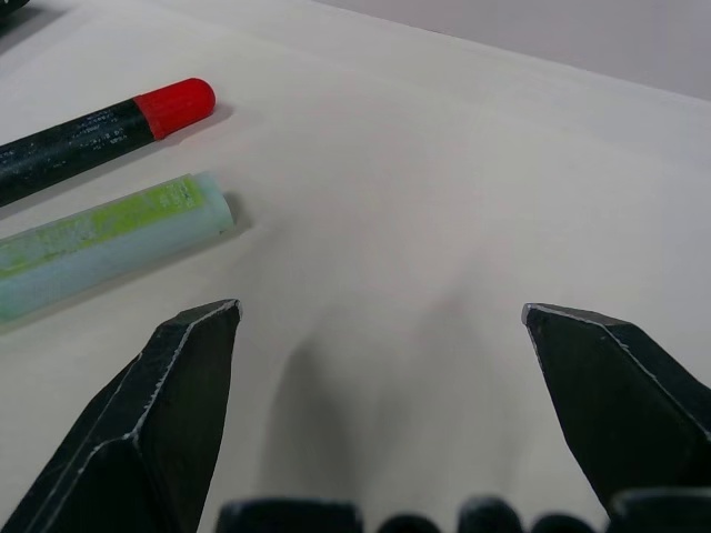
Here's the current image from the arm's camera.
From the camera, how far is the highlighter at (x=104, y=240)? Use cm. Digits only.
13.4
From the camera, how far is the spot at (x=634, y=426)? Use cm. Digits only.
6.6
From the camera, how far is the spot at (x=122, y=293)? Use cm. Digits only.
14.0
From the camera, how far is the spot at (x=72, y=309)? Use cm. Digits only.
13.6
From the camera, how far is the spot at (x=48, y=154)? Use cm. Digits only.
15.7
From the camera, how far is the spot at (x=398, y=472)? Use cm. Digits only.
10.6
